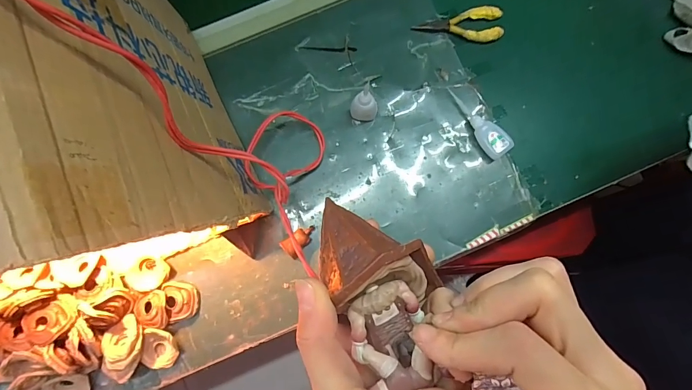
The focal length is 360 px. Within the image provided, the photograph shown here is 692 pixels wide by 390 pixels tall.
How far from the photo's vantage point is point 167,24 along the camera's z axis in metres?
0.417

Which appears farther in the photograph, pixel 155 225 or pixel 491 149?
pixel 491 149

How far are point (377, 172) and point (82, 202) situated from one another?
35.6cm

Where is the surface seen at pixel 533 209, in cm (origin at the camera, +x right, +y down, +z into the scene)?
(25.5, 1.9, 49.5)

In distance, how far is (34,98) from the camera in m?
0.192

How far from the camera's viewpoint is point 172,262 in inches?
19.04

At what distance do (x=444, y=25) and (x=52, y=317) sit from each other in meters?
0.637

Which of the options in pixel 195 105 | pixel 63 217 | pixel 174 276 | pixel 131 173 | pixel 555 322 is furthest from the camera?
pixel 174 276

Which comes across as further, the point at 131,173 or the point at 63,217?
the point at 131,173

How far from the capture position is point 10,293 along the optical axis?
45.3 cm

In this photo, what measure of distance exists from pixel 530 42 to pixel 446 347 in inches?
20.35

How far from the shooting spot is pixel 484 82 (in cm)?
51.9

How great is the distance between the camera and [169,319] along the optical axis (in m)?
0.464

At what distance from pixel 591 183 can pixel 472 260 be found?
0.846ft

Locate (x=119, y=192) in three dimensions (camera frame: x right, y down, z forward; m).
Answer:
(-0.141, -0.002, 0.226)

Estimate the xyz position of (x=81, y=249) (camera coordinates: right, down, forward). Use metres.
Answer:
(-0.140, 0.029, 0.193)

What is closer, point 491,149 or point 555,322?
point 555,322

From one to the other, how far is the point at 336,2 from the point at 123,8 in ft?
0.996

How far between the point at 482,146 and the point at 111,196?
0.436m

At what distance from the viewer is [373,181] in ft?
1.640

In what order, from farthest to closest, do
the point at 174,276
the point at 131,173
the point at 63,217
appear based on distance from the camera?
the point at 174,276 > the point at 131,173 > the point at 63,217

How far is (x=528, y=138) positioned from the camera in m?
0.512

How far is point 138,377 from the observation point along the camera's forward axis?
46.5 centimetres
